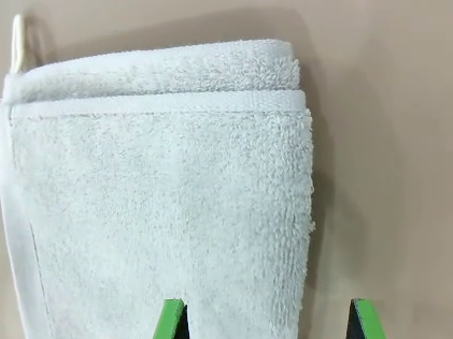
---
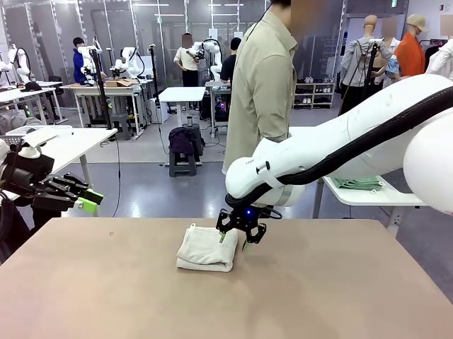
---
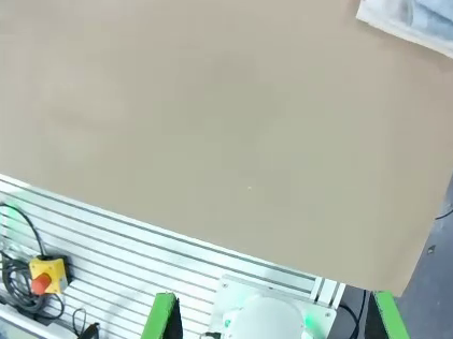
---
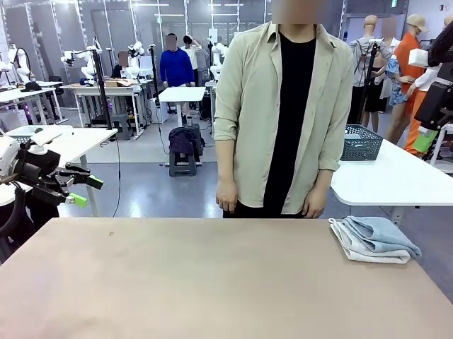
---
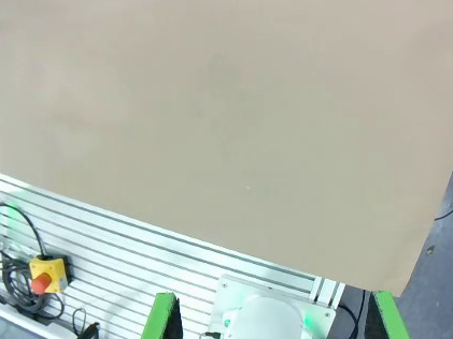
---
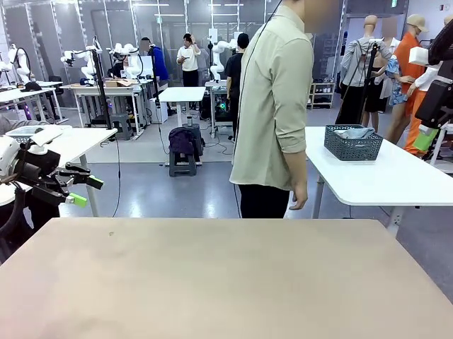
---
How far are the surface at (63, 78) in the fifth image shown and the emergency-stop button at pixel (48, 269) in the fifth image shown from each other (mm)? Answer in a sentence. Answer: The 3D distance between the surface at (63, 78) in the fifth image shown and the emergency-stop button at pixel (48, 269) in the fifth image shown comes to 438 mm.
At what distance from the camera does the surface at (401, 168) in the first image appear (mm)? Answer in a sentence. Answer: The range from the camera to the surface at (401, 168) in the first image is 137 mm.
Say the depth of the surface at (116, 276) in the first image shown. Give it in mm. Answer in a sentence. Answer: In camera coordinates, the surface at (116, 276) in the first image shown has a depth of 187 mm.
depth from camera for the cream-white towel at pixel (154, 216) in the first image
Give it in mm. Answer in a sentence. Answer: The cream-white towel at pixel (154, 216) in the first image has a depth from the camera of 167 mm.
